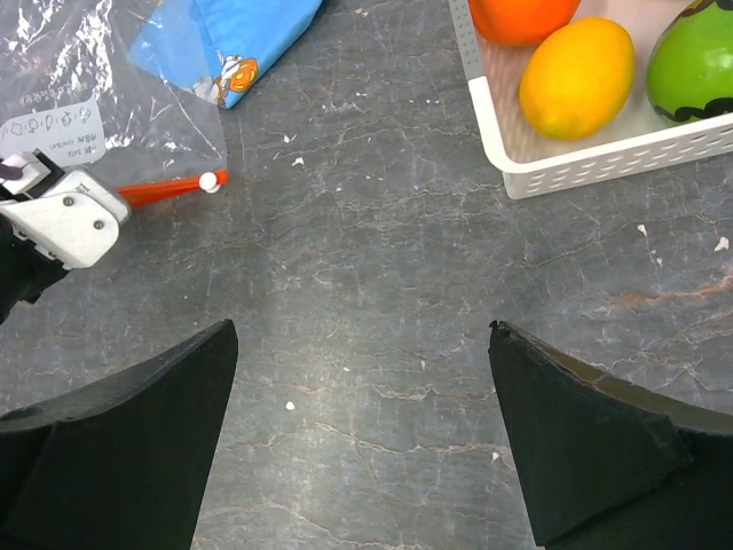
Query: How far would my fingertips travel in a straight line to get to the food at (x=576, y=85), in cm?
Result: 21.7 cm
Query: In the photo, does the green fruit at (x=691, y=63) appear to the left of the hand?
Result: no
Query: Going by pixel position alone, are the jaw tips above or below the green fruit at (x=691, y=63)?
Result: below
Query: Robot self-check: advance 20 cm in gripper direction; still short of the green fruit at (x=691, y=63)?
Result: no
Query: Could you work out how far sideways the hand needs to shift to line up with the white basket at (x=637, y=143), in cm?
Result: 14.6 cm right
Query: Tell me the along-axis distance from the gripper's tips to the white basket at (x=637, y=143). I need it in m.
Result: 0.121 m
